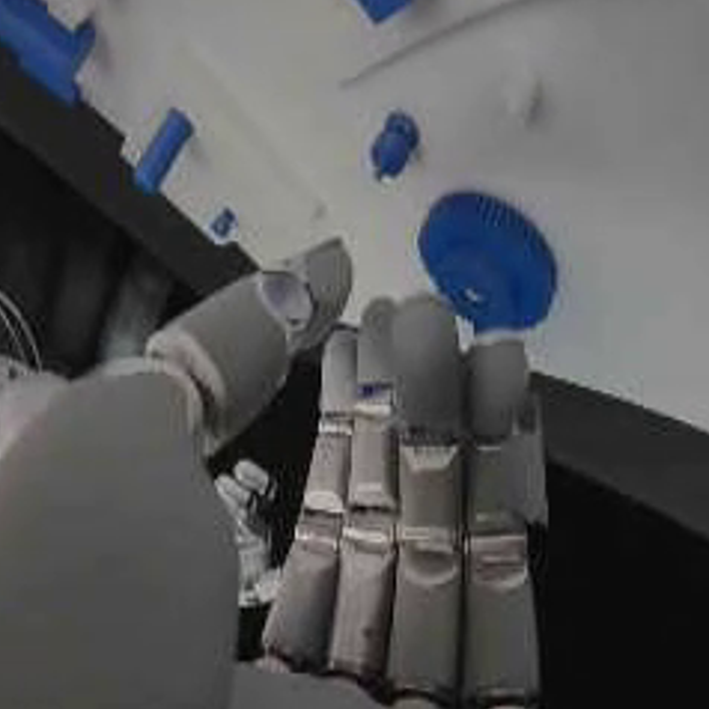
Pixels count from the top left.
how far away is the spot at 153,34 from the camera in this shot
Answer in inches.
6.5 in
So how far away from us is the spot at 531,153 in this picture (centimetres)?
13.1 cm
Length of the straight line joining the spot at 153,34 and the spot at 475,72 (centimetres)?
14.9 cm
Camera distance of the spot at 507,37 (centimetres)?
10.3 cm
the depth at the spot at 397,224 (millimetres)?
211 mm
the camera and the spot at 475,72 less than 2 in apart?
no
